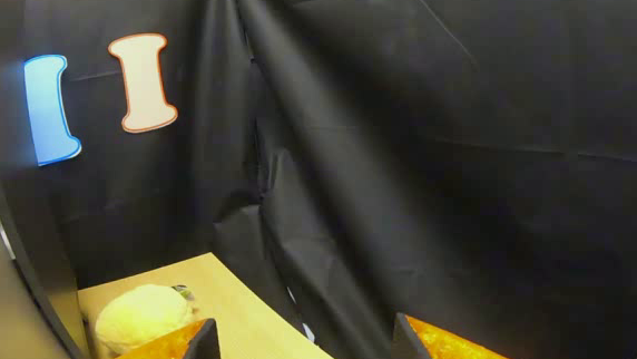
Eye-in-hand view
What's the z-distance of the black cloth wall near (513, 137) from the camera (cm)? 54.7
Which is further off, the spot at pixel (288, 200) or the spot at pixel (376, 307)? spot at pixel (288, 200)
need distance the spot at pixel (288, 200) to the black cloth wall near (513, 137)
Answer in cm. 66.0
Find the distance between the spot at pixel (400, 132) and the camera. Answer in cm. 72.3
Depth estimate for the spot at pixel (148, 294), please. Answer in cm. 55.3
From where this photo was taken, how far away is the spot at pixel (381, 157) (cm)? 78.2
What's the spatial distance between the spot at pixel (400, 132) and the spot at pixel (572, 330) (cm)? 61.6
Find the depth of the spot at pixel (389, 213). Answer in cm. 78.5
